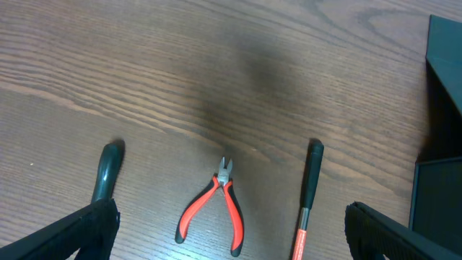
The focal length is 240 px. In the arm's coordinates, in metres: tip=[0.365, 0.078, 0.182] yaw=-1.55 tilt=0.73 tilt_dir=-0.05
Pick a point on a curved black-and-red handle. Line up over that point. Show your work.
Curved black-and-red handle: pixel (199, 201)
Where the gripper would land: (221, 201)
Gap right in the image ≈ -0.026 m
Gap up in the image ≈ 0.001 m
Image right, in the arm's axes = (cos(yaw), sin(yaw)) = (cos(-1.55), sin(-1.55)) = (0.021, -1.000)
Image up, in the arm's axes = (-sin(yaw), cos(yaw)) = (1.000, 0.021)
Move = gap right × image right + gap up × image up = -0.026 × (0.021, -1.000) + 0.001 × (1.000, 0.021) = (0.000, 0.026) m
New position = tip + move = (0.365, 0.078) + (0.000, 0.026) = (0.365, 0.104) m
Length of the move = √(0.000² + 0.026²) = 0.026 m
Lined up already (within 0.02 m)? 0.026 ≥ 0.02, so no
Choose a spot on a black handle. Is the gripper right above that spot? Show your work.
Black handle: pixel (112, 152)
Where the gripper would land: (221, 201)
Gap right in the image ≈ -0.127 m
Gap up in the image ≈ 0.054 m
Image right, in the arm's axes = (cos(yaw), sin(yaw)) = (cos(-1.55), sin(-1.55)) = (0.021, -1.000)
Image up, in the arm's axes = (-sin(yaw), cos(yaw)) = (1.000, 0.021)
Move = gap right × image right + gap up × image up = -0.127 × (0.021, -1.000) + 0.054 × (1.000, 0.021) = (0.051, 0.128) m
New position = tip + move = (0.365, 0.078) + (0.051, 0.128) = (0.416, 0.206) m
Length of the move = √(0.051² + 0.128²) = 0.138 m
Lined up (within 0.02 m)? 0.138 ≥ 0.02, so no
